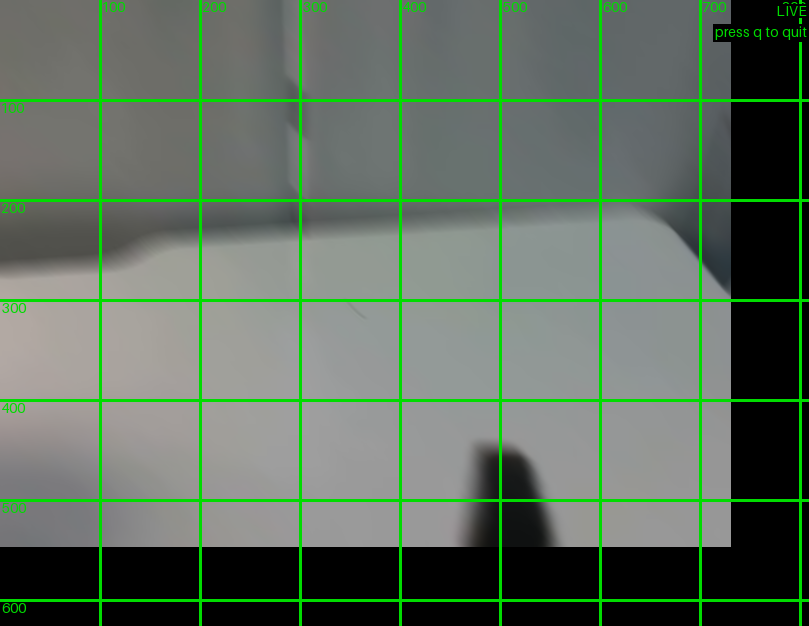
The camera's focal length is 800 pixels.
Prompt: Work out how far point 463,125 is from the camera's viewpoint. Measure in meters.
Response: 0.719 metres

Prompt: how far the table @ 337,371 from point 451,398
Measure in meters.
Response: 0.087 metres

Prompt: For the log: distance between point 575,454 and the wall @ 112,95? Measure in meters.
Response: 0.461 metres

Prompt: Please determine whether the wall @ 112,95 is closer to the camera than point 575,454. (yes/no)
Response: no

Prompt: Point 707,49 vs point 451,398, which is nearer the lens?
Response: point 451,398

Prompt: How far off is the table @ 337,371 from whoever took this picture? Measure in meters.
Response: 0.598 metres

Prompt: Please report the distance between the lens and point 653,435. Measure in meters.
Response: 0.562 metres

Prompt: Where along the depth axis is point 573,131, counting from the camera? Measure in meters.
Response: 0.727 metres

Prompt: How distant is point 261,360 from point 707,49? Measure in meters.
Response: 0.452 metres

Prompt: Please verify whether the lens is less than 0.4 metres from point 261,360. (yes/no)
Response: no

